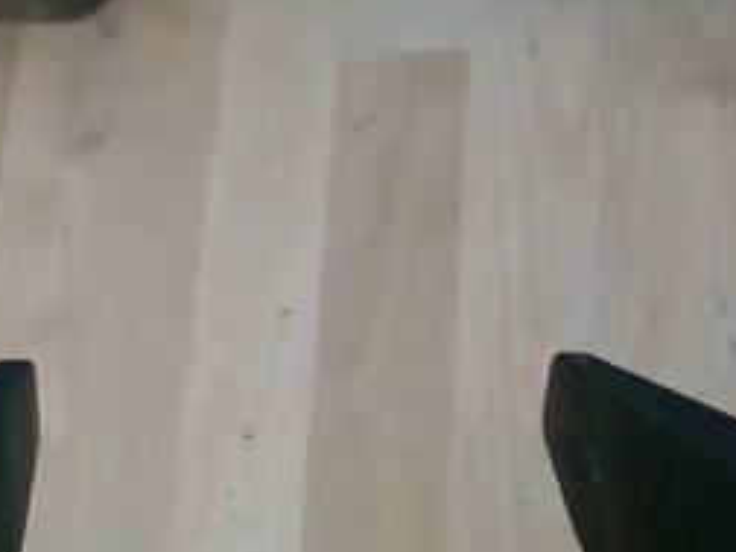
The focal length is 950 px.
The depth at the surface at <334, 343> is 13.3 inches.
Looking through the camera, the surface at <249, 100> is about 14.3 inches away.
Going straight from the surface at <646, 243> to the surface at <249, 100> covers 5.9 inches.
A string stretched from the surface at <56, 240> to the surface at <334, 343> would measure 4.8 inches.
